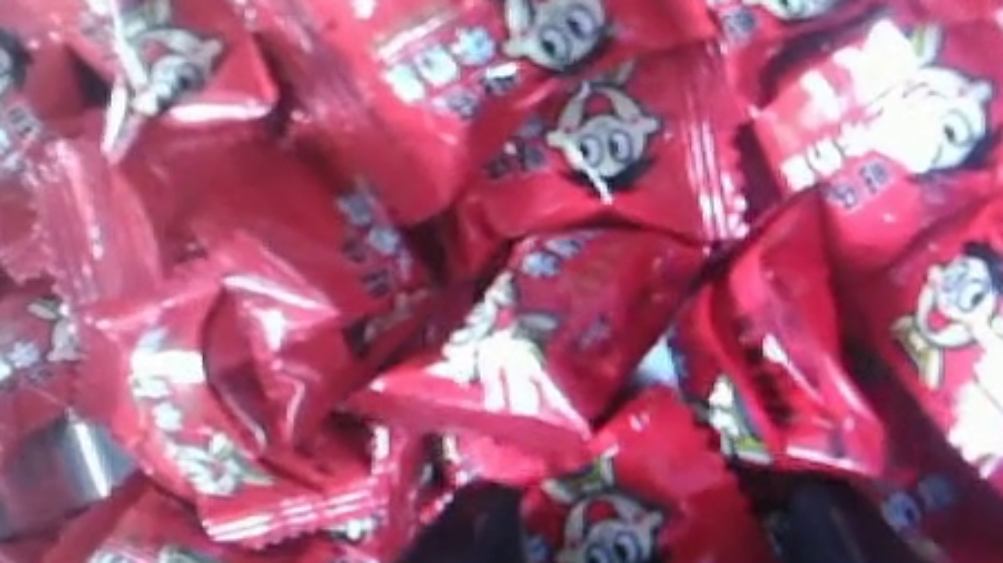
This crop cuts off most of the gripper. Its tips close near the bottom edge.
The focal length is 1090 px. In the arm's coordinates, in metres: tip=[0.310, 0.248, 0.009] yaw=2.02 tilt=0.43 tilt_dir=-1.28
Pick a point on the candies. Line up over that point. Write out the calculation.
Candies: at (846, 112)
Going straight down, the gripper lands at: (657, 555)
Error right in the picture ≈ 0.015 m
Error up in the picture ≈ 0.049 m
Picture right, in the arm's axes = (cos(yaw), sin(yaw)) = (cos(2.02), sin(2.02)) = (-0.434, 0.901)
Picture up, in the arm's axes = (-sin(yaw), cos(yaw)) = (-0.901, -0.434)
Move = error right × picture right + error up × picture up = 0.015 × (-0.434, 0.901) + 0.049 × (-0.901, -0.434) = (-0.051, -0.008) m
New position = tip + move = (0.310, 0.248) + (-0.051, -0.008) = (0.259, 0.240) m
Length of the move = √((-0.051)² + (-0.008)²) = 0.052 m
Already lined up (within 0.02 m)? 0.052 ≥ 0.02, so no
